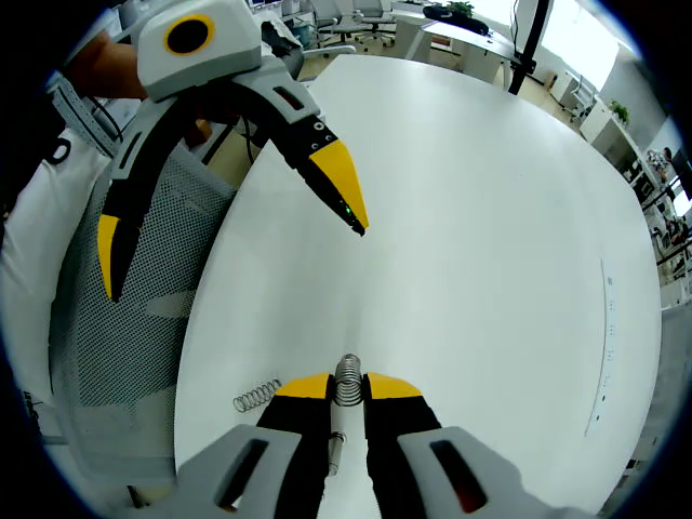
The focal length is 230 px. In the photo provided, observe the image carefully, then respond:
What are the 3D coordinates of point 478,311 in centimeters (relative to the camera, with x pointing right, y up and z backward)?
(12.6, -4.3, -19.6)

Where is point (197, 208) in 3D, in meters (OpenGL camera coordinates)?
(-0.177, 0.070, -0.216)

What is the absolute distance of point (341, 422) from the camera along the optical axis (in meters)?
0.170

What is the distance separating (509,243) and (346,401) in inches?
9.46

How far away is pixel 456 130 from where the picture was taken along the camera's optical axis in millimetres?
279

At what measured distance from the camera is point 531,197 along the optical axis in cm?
23.8

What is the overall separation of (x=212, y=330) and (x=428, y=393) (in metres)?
0.219

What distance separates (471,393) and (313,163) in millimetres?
228

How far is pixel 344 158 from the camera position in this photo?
0.106 metres

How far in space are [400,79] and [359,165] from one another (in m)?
0.285

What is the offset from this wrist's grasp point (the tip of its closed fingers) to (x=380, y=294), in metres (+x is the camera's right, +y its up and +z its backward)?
(0.023, 0.038, -0.080)

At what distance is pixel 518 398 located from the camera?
16.3 centimetres

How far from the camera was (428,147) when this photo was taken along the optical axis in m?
0.264

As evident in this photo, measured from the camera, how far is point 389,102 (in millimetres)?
302

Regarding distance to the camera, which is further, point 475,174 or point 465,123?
point 465,123

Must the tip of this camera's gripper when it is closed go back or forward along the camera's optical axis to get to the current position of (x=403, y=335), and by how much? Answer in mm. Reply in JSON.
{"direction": "forward", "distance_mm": 68}

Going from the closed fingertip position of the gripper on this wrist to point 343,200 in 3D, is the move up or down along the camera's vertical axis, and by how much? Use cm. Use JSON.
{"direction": "up", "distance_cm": 9.5}

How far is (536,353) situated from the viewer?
0.177 metres

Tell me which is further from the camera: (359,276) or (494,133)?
(494,133)

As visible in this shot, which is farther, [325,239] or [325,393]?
[325,239]

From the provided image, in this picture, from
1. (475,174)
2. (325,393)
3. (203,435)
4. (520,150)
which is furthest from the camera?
(520,150)

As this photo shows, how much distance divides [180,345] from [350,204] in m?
0.268

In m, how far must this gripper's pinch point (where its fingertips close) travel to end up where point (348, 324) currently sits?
0.074

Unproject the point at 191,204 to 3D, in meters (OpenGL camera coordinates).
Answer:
(-0.181, 0.073, -0.210)

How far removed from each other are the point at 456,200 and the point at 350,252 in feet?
0.455

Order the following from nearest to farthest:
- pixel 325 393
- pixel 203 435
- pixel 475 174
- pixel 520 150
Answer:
pixel 325 393 → pixel 203 435 → pixel 475 174 → pixel 520 150

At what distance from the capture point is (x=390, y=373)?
0.600 ft
